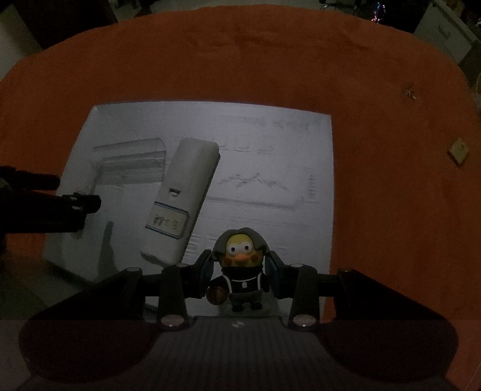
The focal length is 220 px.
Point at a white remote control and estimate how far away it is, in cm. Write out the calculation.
Location: (182, 192)
Edge pixels: (158, 193), (200, 209)
Span in the image = √((200 - 158)² + (209 - 193)²) = 45 px
Actual span ≈ 4.7 cm
Depth = focal length · actual span / span in the image = 220 · 4.7 / 45 = 23.0 cm
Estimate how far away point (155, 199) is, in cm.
21.7
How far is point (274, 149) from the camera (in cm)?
24.4
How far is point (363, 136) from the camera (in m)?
0.278
